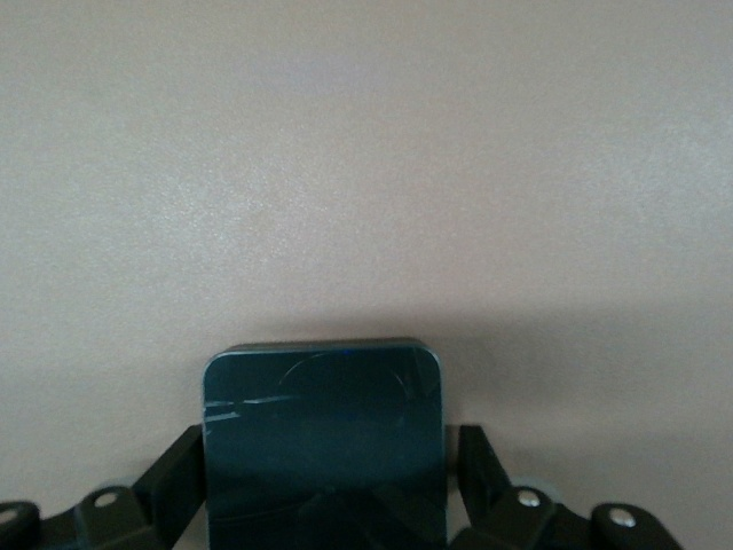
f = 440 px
(1) Compute the depth of the black phone near [324, 437] in camera coordinates.
Solution: 0.135 metres
(2) Estimate the camera's range to point [270, 375].
Solution: 0.133 metres
(3) How far do you reckon point [286, 148] is from the black phone near [324, 437]?
Solution: 0.095 metres
(4) Distance between point [270, 375] and point [184, 486] please
Solution: 0.040 metres
(5) What's the distance from my viewpoint to point [121, 166]?
Solution: 0.148 metres
(6) How far back from the lens is point [623, 421]?
Solution: 0.150 metres
